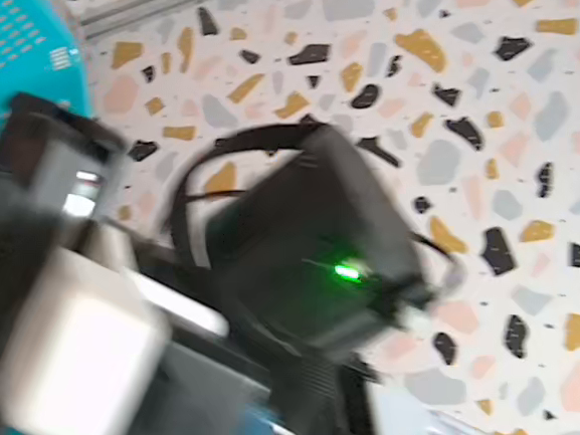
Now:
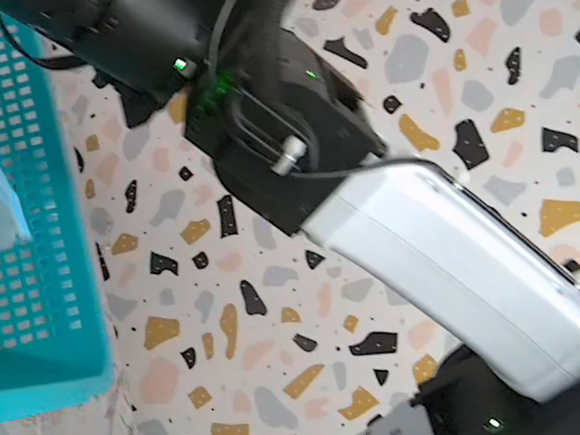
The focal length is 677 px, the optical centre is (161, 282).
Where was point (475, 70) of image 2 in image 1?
[507, 181]
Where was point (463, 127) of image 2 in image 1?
[492, 234]
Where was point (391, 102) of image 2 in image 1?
[421, 203]
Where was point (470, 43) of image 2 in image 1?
[503, 154]
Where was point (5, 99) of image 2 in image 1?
hidden
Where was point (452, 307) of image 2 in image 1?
moved
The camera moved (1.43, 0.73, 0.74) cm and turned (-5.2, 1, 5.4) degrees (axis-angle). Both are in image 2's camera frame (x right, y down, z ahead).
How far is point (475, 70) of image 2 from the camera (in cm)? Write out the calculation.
In image 1: (507, 181)
Lens distortion: small, but non-square pixels can throw off triangulation
Depth: about 78.8 cm
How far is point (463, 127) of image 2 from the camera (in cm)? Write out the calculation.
In image 1: (492, 234)
Lens distortion: small, but non-square pixels can throw off triangulation
Depth: about 78.5 cm
